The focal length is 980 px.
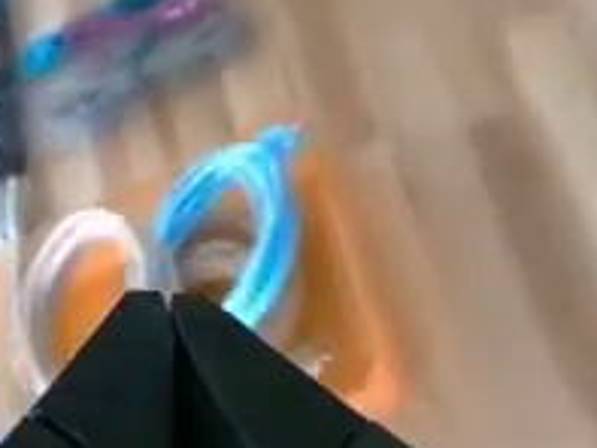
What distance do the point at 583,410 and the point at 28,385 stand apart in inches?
13.30

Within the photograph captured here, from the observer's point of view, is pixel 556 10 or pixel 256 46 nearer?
pixel 556 10

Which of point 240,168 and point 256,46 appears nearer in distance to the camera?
point 240,168

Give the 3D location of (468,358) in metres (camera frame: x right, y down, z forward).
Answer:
(0.087, 0.072, 0.567)

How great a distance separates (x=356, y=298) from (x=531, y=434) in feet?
0.397

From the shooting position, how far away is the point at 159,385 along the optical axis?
8.1cm

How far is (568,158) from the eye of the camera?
58.4cm

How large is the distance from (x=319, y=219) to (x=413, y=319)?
0.084 meters

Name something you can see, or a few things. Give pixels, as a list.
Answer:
- orange tray [107,283]

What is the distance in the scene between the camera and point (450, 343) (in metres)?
0.574

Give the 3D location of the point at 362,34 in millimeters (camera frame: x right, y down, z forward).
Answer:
(39, -128, 679)

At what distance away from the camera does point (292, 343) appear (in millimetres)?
593

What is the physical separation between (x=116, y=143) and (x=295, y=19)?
0.164 metres

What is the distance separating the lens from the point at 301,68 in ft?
2.267

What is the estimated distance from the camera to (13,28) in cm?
85.9

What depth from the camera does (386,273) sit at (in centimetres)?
60.6

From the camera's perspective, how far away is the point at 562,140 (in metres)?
0.590
